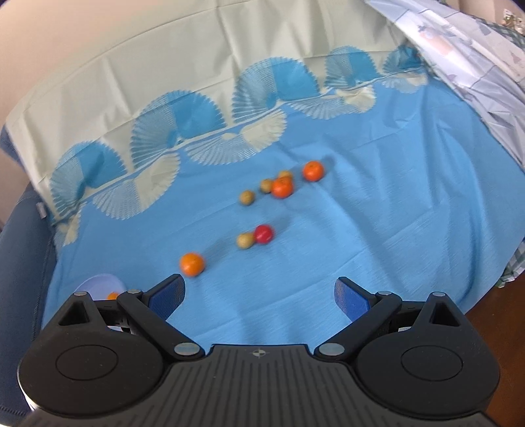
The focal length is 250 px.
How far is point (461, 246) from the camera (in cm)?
26.8
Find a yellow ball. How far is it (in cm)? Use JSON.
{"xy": [245, 239], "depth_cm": 36.9}
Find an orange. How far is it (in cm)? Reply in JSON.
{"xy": [192, 264], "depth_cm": 35.4}
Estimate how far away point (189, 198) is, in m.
0.49
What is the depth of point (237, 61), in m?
0.55
